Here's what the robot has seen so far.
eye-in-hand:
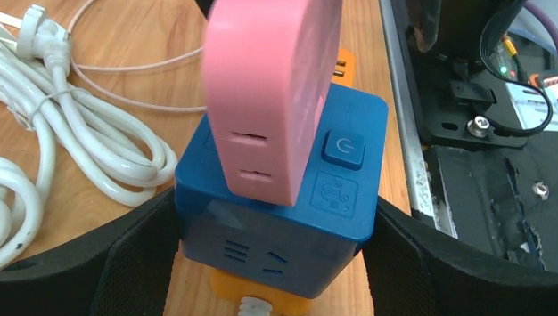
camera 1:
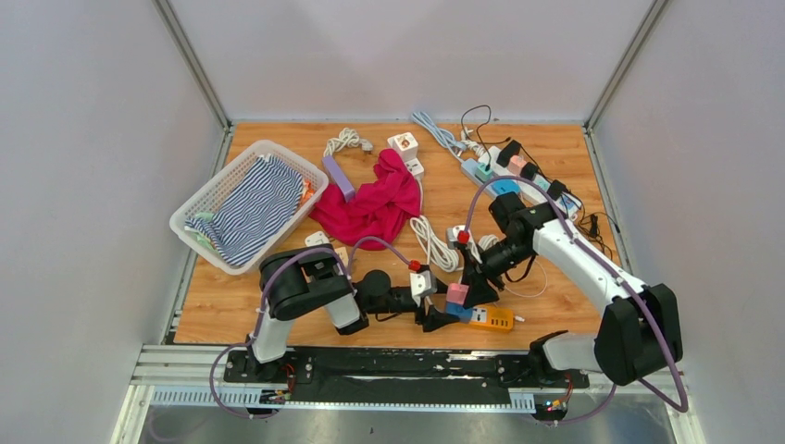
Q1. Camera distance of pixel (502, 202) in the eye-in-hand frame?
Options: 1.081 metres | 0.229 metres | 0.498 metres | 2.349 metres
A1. 0.229 metres

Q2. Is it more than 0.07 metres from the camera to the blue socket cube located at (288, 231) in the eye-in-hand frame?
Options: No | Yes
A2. Yes

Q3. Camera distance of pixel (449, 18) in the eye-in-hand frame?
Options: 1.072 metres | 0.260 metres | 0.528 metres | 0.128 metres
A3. 0.260 metres

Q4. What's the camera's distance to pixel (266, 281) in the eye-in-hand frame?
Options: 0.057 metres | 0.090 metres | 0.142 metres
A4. 0.142 metres

